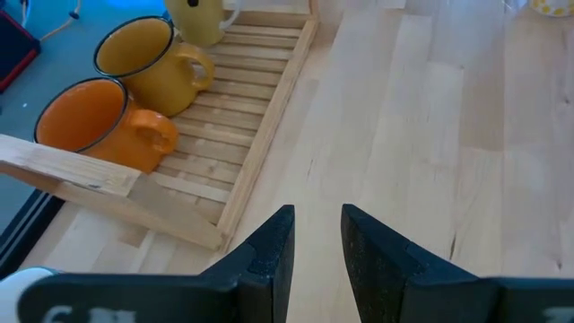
Q1. Holding the gripper still, which way must the amber-yellow mug near (140,57) be shifted, left or right as the camera sees it, to end up at the gripper?
A1. right

Q2. If this photo were rotated 180 degrees, which would then sit nearer the bottom edge, the handle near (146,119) or the amber-yellow mug near (140,57)?
A2. the amber-yellow mug

Q3. If a conveyor moved the handle sideways until it reached the gripper, would it carry the handle left or right in the camera image?
A3. right

